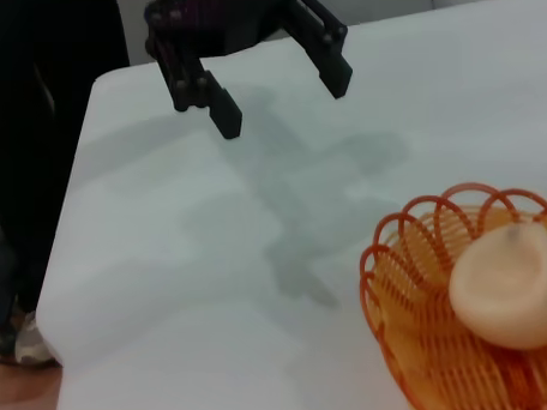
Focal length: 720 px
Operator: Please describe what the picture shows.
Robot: A dark gripper is held above a white surface, on which an orange woven basket holds a pale, rounded object.
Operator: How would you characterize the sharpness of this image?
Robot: Somewhat soft and blurry.
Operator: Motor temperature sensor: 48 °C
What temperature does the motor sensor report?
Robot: The motor sensor reports a temperature of 48 °C.
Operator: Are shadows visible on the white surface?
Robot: Yes, they are.
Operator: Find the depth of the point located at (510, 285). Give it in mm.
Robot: The point located at (510, 285) appears at a camera distance of 346 mm.
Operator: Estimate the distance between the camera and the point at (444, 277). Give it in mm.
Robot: From the viewpoint of this photo, the point at (444, 277) is 404 mm away.
